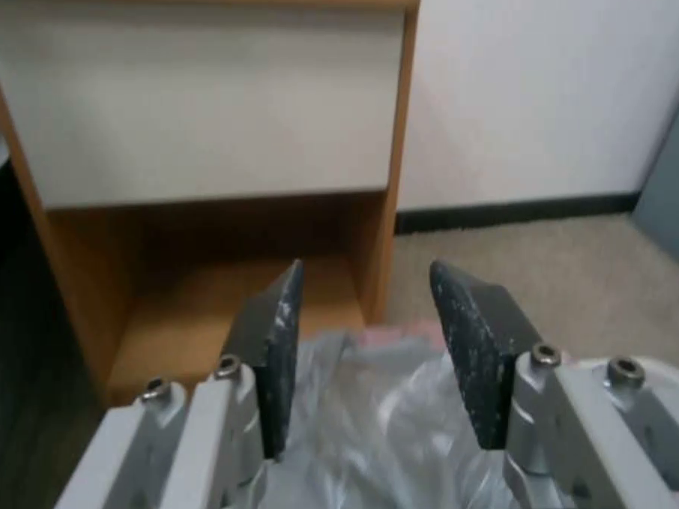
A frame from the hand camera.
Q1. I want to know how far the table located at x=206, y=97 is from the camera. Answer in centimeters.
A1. Approximately 35.5 centimeters.

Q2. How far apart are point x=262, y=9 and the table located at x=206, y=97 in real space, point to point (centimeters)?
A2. Approximately 8.3 centimeters.

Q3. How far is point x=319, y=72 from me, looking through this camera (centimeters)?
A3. Approximately 36.6 centimeters.

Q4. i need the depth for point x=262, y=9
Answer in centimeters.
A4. Approximately 33.1 centimeters.

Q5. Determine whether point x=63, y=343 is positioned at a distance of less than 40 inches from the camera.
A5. Yes.

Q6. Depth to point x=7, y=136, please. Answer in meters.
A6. Approximately 0.336 meters.

